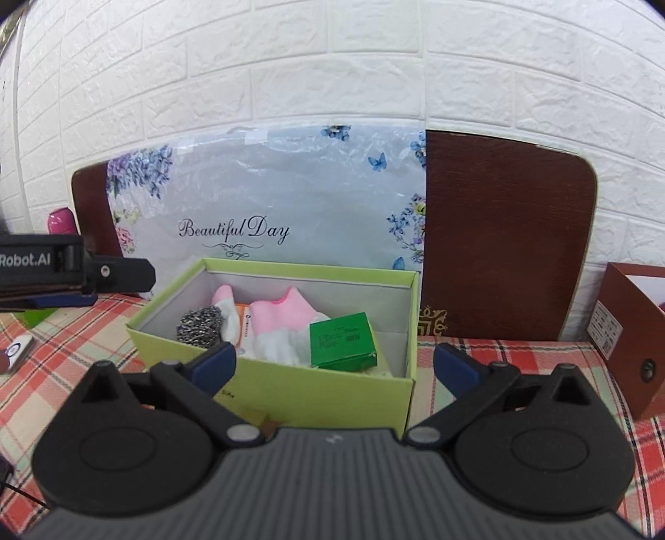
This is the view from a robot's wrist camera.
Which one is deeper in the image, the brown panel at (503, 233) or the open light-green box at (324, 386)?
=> The brown panel.
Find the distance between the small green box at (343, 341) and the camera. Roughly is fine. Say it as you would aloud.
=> Twelve inches.
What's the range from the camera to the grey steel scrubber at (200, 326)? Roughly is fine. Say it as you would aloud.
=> Twelve inches.
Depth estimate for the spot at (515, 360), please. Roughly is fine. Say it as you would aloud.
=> Twelve inches.
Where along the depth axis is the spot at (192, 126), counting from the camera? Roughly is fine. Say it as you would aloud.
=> Fourteen inches.
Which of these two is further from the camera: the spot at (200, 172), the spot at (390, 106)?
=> The spot at (200, 172).
